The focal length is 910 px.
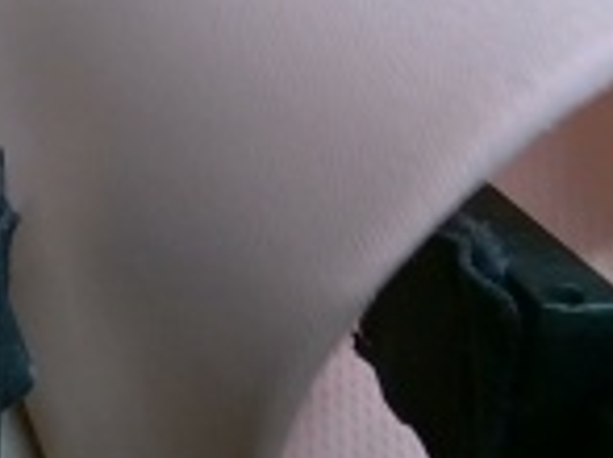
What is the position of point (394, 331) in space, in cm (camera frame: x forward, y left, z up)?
(9.8, -0.8, -1.0)

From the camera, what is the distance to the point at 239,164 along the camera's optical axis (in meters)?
0.088

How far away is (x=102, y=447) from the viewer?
9.3cm

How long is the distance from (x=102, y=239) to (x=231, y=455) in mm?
24

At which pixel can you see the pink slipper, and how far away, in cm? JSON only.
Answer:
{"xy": [385, 64], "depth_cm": 8.4}

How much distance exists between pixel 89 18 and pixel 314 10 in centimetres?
2.4

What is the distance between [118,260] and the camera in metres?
0.086

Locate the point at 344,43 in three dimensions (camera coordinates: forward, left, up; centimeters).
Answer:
(8.6, -0.3, 1.7)

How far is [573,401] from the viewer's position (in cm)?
8.0

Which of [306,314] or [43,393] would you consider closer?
[306,314]

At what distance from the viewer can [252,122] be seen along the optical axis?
0.088 metres

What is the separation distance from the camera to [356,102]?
0.276 feet

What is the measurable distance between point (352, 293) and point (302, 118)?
0.84 inches

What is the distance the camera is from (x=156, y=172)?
0.082 m

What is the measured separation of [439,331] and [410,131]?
0.020 m

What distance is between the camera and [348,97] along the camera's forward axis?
8.5cm
